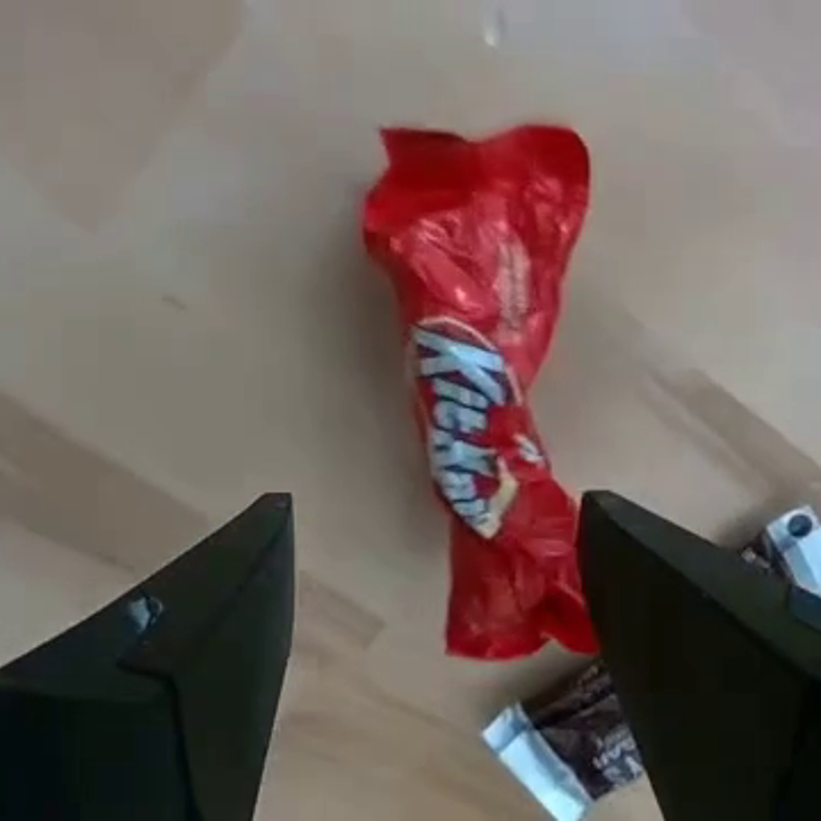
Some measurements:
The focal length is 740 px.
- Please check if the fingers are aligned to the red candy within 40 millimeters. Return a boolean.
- true
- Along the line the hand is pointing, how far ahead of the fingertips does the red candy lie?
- I'd say 6 millimeters.
